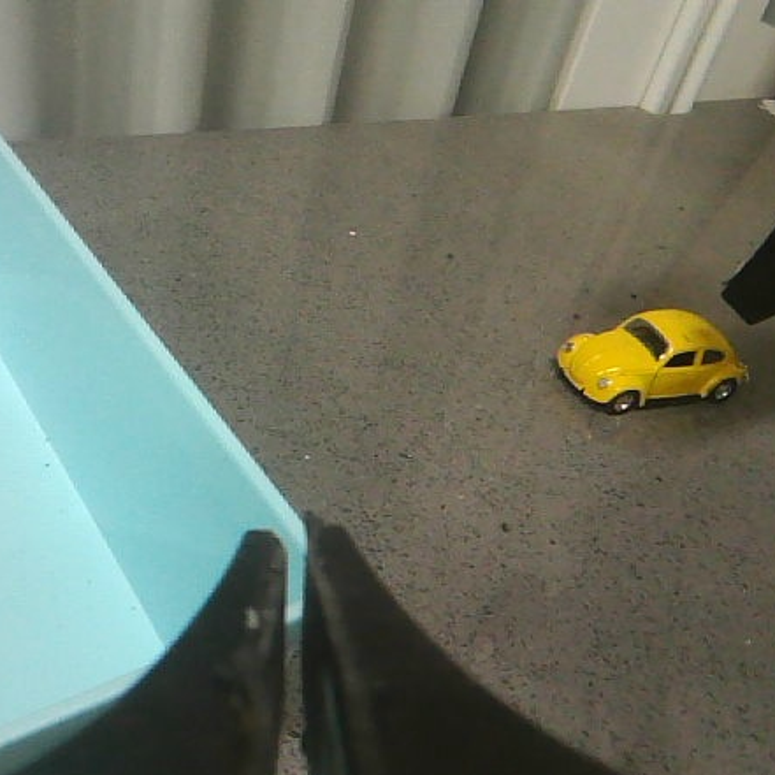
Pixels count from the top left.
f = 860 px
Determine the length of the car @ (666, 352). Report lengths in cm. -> 9.4 cm or so.
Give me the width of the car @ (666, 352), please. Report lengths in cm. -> 4.9 cm, roughly.
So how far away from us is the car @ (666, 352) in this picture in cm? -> Its depth is about 46.0 cm.
